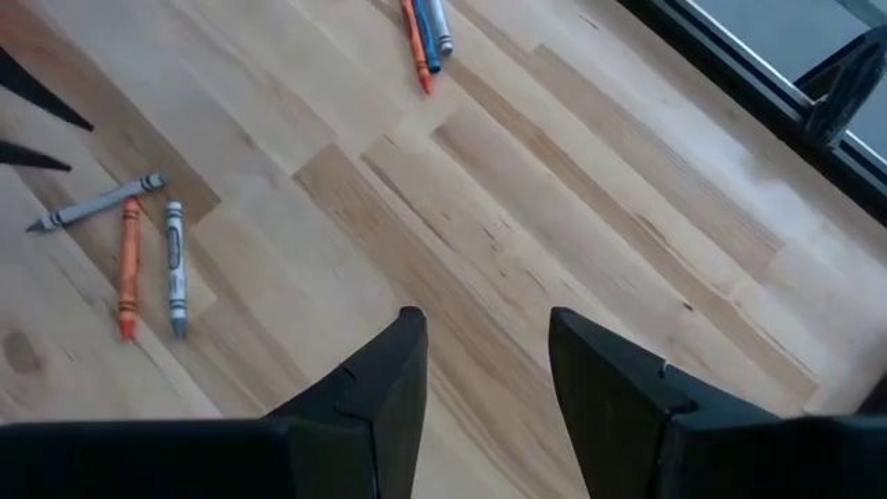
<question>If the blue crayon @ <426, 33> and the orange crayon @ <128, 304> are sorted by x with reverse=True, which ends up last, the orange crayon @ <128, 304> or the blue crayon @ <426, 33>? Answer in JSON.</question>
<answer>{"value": "the orange crayon"}</answer>
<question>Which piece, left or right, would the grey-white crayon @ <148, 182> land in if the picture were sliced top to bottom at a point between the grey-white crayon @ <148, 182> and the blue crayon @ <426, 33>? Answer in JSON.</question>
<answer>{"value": "left"}</answer>
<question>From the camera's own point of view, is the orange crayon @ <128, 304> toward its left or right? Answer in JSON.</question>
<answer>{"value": "left"}</answer>
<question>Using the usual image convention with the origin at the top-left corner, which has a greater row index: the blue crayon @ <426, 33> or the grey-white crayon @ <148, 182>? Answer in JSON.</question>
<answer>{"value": "the grey-white crayon"}</answer>
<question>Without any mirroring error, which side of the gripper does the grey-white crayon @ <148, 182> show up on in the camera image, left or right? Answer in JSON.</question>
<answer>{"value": "left"}</answer>
